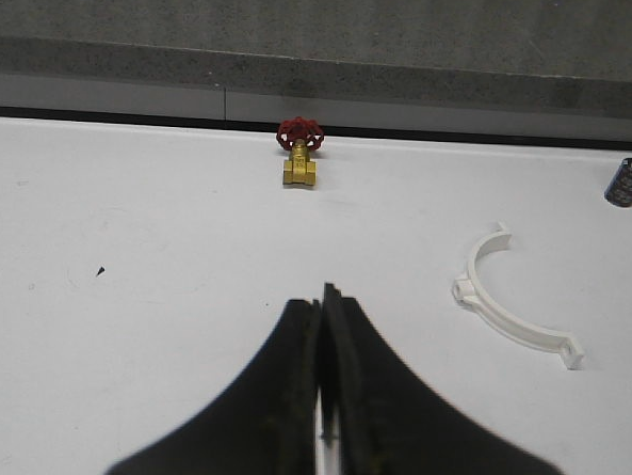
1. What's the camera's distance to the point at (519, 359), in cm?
41.1
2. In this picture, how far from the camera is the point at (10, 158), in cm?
53.5
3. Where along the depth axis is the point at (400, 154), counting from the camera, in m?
0.606
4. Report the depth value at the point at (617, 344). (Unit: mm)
429
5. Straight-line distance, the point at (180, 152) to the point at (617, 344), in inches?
17.9
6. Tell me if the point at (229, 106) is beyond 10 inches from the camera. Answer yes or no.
yes
